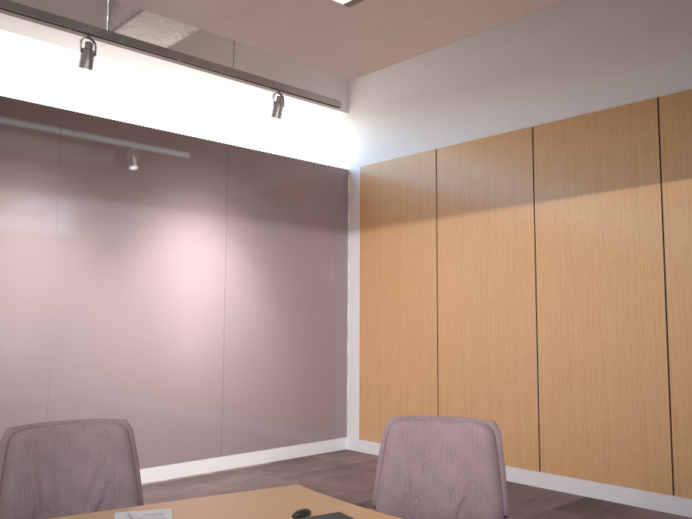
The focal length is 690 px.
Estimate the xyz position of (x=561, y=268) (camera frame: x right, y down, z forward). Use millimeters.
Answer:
(1772, 73, 5593)

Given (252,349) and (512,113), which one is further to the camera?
(252,349)

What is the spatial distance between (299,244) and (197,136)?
1470 millimetres

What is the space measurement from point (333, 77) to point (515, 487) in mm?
4619

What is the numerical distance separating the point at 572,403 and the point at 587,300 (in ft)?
2.75

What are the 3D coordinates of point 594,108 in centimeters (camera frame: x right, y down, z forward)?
(201, -122, 547)

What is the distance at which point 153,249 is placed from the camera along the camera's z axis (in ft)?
19.7

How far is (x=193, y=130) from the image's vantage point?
6726 mm

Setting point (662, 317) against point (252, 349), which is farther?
point (252, 349)

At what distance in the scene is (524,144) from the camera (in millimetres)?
5937

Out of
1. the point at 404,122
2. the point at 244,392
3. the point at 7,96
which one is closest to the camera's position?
the point at 7,96

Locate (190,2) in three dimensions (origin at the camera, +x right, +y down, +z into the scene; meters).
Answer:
(-0.86, -1.41, 3.80)

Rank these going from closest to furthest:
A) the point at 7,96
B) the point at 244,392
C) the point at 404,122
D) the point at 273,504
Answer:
1. the point at 273,504
2. the point at 7,96
3. the point at 244,392
4. the point at 404,122

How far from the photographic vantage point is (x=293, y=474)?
20.2 ft

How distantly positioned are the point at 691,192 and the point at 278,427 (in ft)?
14.0

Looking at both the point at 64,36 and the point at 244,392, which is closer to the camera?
the point at 64,36

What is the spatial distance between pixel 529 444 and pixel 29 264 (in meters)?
4.25

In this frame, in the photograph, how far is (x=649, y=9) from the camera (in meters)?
5.19

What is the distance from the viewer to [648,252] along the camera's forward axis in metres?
5.07

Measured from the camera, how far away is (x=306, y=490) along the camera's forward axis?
2.45m

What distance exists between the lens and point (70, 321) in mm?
5490

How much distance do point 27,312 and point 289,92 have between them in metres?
2.63

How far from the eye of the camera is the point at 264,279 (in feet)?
22.2
